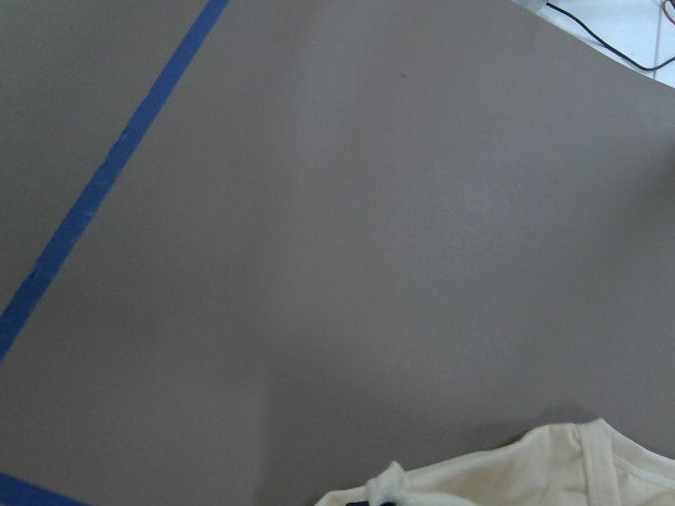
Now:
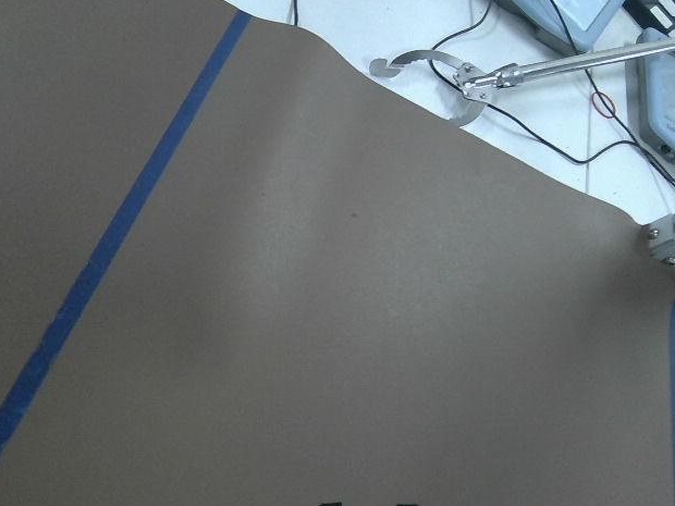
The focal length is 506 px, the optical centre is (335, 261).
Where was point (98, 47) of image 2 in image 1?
out of view
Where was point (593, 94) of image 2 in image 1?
[665, 1]
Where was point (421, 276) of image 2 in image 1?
[470, 139]
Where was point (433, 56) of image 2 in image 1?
out of view
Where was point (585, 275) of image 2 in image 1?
[642, 155]
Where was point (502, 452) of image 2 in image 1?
[544, 307]
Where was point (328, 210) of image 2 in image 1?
[378, 68]
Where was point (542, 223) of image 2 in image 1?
[600, 101]
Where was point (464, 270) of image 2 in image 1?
[514, 137]
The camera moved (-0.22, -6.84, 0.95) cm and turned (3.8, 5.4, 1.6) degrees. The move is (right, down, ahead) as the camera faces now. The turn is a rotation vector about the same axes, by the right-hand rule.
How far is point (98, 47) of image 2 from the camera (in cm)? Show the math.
In image 1: out of view, so can't triangulate
Depth ≈ 30.0 cm
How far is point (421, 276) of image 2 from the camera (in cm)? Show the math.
In image 1: (470, 139)
Lens distortion: small
With the camera's turn undone = (470, 139) rotated by (-3.8, -5.4, -1.6) degrees = (416, 173)
Shift in y = 173 - 276 = -103 px
Pixels from centre = 173 - 261 = -88 px
Depth = (focal length · move down - pixels from centre · move ahead) / shift = (506 · (-6.84) - (-88) · 0.95) / (-103) = (-3461.04 - (-83.6)) / (-103) = -3377.44 / (-103) = 32.8 cm
